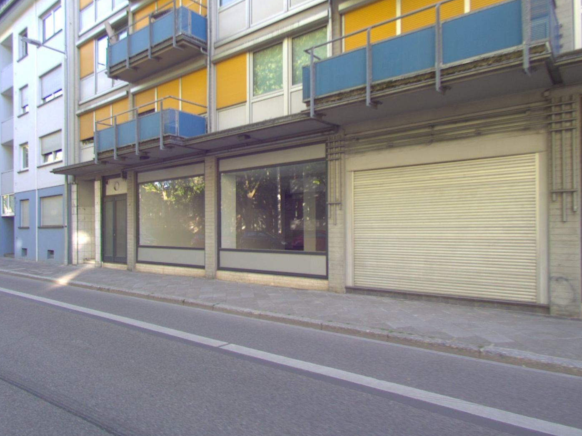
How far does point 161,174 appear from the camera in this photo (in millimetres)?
13008

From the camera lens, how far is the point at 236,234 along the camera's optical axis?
12075mm

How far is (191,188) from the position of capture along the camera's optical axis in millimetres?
14841

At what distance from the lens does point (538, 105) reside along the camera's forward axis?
729 centimetres

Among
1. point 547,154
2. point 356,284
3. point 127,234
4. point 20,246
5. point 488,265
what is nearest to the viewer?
point 547,154

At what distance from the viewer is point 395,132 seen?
858cm

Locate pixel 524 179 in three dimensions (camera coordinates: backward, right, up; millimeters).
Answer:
(-7412, 3841, 621)

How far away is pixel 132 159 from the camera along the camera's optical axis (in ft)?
40.2

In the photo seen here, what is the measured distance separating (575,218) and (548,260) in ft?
2.44

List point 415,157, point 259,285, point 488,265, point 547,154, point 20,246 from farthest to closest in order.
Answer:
1. point 20,246
2. point 259,285
3. point 415,157
4. point 488,265
5. point 547,154

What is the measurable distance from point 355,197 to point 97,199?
10.6 m

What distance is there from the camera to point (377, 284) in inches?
346

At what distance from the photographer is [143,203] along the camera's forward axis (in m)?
14.1

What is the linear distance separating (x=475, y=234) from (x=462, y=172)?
111 centimetres

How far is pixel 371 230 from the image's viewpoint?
29.2 ft

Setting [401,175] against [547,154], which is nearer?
[547,154]

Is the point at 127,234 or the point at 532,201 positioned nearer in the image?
the point at 532,201

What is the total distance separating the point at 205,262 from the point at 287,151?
3.89 meters

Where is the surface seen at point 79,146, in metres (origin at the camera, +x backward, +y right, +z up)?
(-16.21, -8.66, 2.85)

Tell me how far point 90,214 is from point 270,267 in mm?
10081

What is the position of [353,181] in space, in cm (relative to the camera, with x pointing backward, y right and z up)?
(-918, 131, 76)

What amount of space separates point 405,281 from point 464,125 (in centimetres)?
303

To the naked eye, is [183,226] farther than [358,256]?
Yes
